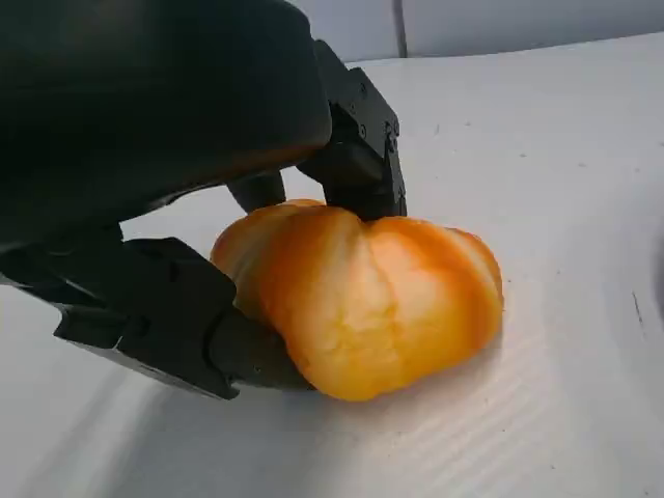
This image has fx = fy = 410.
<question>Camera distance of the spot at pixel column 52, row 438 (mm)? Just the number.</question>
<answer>156</answer>
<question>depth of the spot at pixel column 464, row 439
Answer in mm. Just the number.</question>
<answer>123</answer>
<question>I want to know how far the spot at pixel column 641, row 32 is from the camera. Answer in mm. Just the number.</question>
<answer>307</answer>
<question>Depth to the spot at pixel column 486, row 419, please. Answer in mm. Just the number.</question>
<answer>126</answer>
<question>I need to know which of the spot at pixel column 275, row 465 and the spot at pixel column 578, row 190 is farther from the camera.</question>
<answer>spot at pixel column 578, row 190</answer>
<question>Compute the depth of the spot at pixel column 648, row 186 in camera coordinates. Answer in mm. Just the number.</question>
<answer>187</answer>
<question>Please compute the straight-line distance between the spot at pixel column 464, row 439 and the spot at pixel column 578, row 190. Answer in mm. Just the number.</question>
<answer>137</answer>
